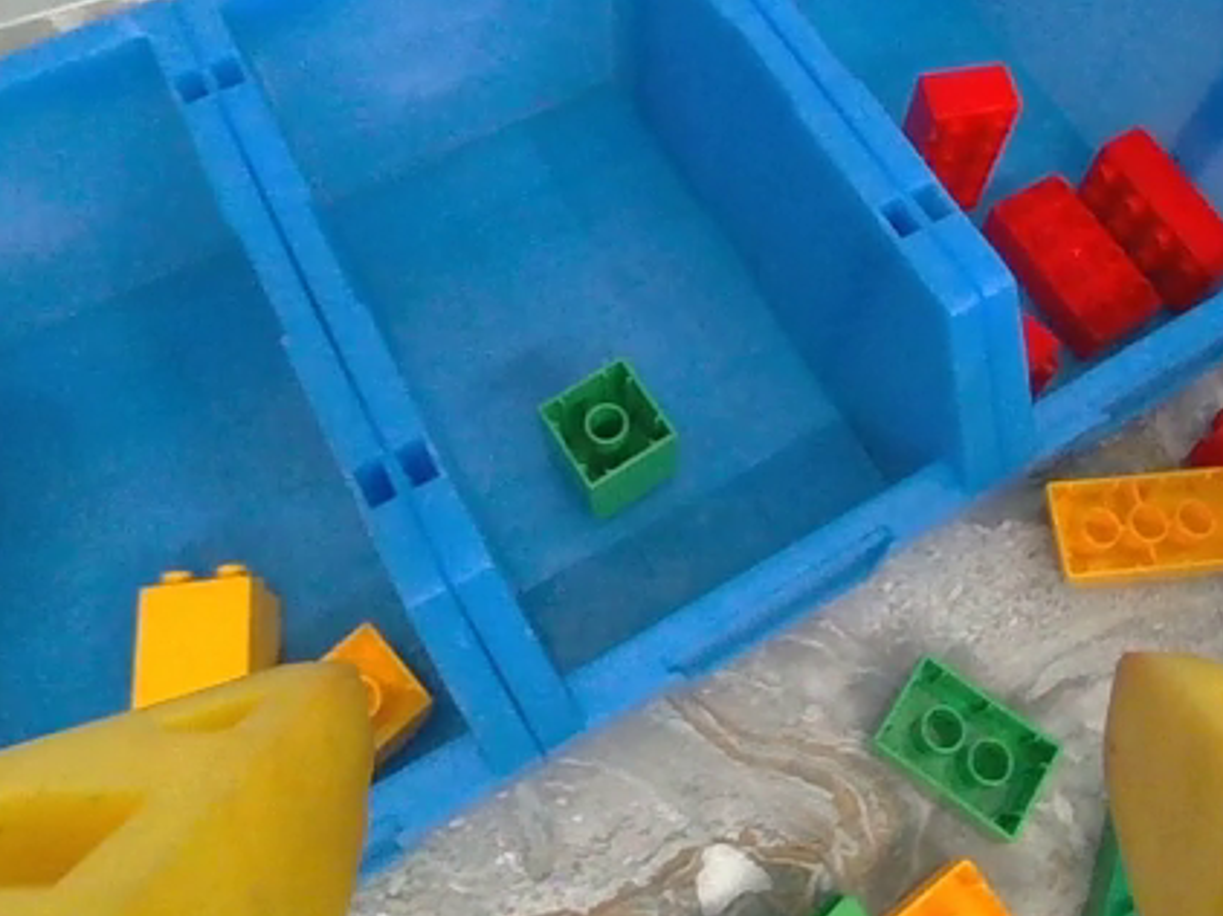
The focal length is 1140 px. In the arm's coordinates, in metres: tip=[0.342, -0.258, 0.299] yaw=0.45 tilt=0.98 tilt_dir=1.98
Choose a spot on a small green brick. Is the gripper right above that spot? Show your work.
Small green brick: pixel (610, 433)
Where the gripper would land: (673, 896)
Gap right in the image ≈ -0.025 m
Gap up in the image ≈ 0.131 m
Image right, in the arm's axes = (cos(yaw), sin(yaw)) = (cos(0.45), sin(0.45)) = (0.900, 0.435)
Image up, in the arm's axes = (-sin(yaw), cos(yaw)) = (-0.435, 0.900)
Move = gap right × image right + gap up × image up = -0.025 × (0.900, 0.435) + 0.131 × (-0.435, 0.900) = (-0.079, 0.107) m
New position = tip + move = (0.342, -0.258) + (-0.079, 0.107) = (0.263, -0.151) m
Length of the move = √((-0.079)² + 0.107²) = 0.133 m
Lined up (within 0.02 m)? 0.133 ≥ 0.02, so no
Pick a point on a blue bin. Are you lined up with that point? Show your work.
Blue bin: pixel (937, 221)
Where the gripper would land: (673, 896)
Gap right in the image ≈ 0.066 m
Gap up in the image ≈ 0.160 m
Image right, in the arm's axes = (cos(yaw), sin(yaw)) = (cos(0.45), sin(0.45)) = (0.900, 0.435)
Image up, in the arm's axes = (-sin(yaw), cos(yaw)) = (-0.435, 0.900)
Move = gap right × image right + gap up × image up = 0.066 × (0.900, 0.435) + 0.160 × (-0.435, 0.900) = (-0.010, 0.173) m
New position = tip + move = (0.342, -0.258) + (-0.010, 0.173) = (0.332, -0.085) m
Length of the move = √((-0.010)² + 0.173²) = 0.173 m
Lined up (within 0.02 m)? 0.173 ≥ 0.02, so no
